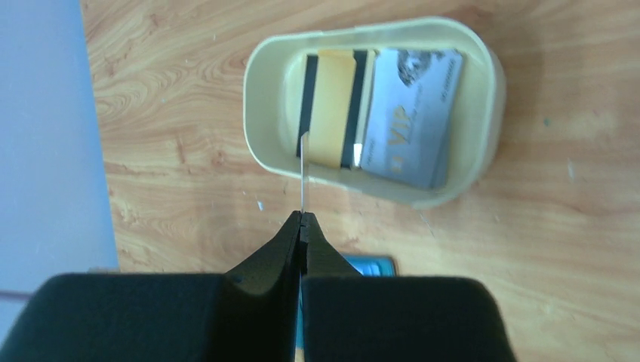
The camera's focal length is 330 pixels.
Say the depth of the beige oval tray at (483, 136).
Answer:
I'd estimate 172 millimetres.
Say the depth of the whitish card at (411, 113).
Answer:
I'd estimate 214 millimetres.
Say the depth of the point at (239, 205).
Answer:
I'd estimate 370 millimetres.
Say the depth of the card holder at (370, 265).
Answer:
I'd estimate 258 millimetres.
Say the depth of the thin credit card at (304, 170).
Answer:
I'd estimate 268 millimetres.
